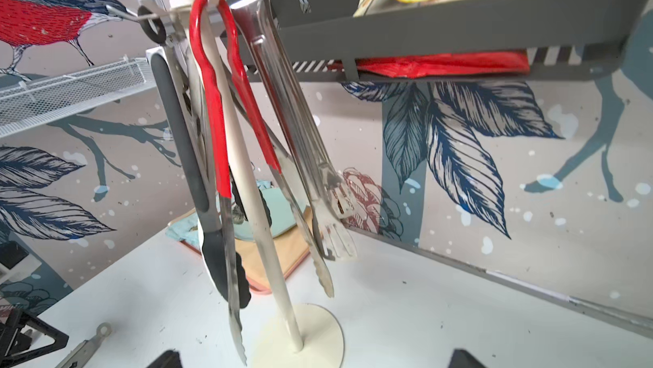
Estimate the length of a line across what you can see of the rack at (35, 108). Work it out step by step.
Actual span ≈ 8.5 cm
Endpoints: (27, 82), (41, 124)
Span in the image = √((41 - 27)² + (124 - 82)²) = 44 px
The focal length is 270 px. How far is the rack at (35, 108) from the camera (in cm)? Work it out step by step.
Depth = focal length · actual span / span in the image = 270 · 8.5 / 44 = 52.2 cm
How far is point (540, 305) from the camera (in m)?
0.40
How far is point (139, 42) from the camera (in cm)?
64.8
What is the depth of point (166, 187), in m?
0.78
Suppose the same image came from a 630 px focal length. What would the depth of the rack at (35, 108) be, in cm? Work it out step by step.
Depth = focal length · actual span / span in the image = 630 · 8.5 / 44 = 121.7 cm
